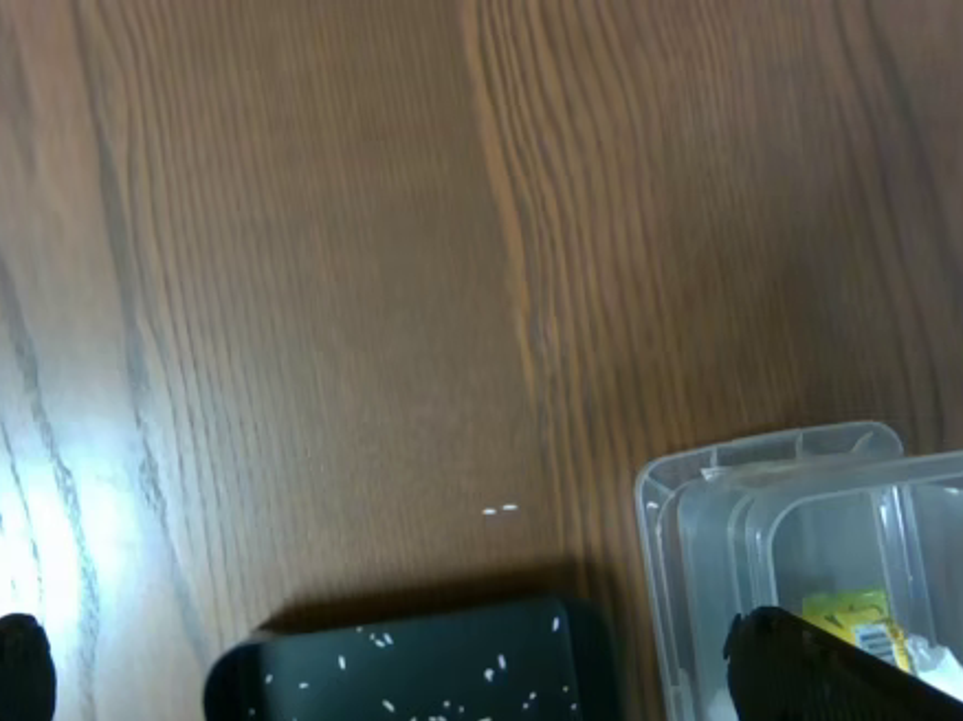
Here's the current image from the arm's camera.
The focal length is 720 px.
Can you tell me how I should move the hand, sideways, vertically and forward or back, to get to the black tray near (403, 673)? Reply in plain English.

0.4 inches right, 8.4 inches down and 7.6 inches forward.

